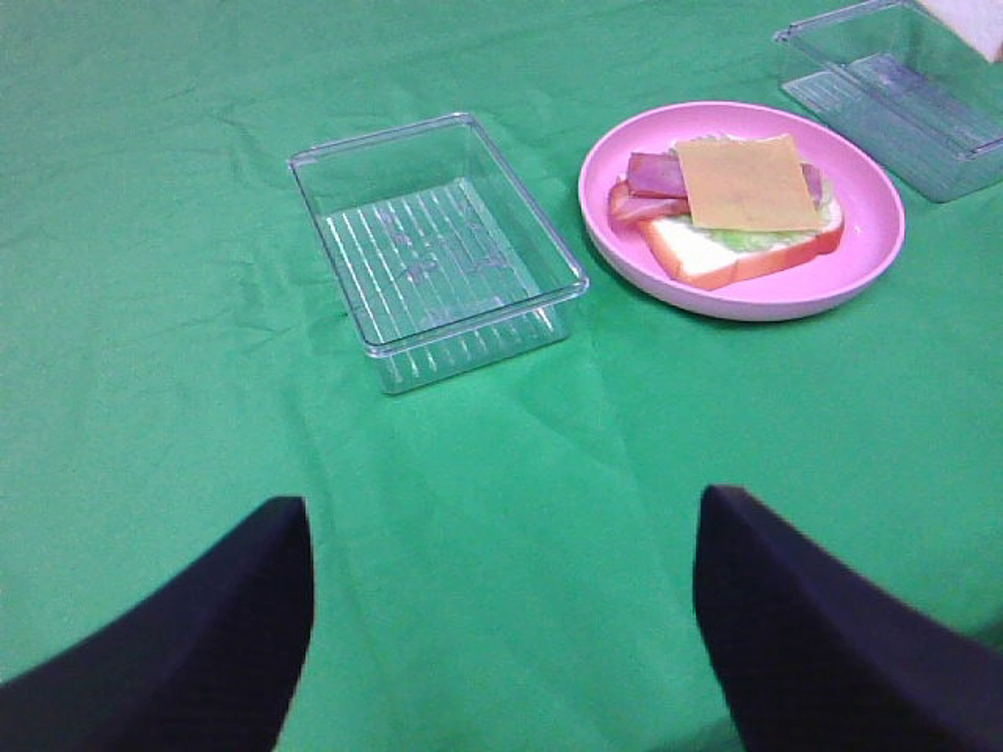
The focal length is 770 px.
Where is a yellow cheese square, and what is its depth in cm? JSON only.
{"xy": [743, 184], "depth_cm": 52.0}
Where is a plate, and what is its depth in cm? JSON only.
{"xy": [803, 290], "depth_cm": 49.5}
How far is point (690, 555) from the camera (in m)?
0.384
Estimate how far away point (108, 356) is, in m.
0.467
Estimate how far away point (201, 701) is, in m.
0.079
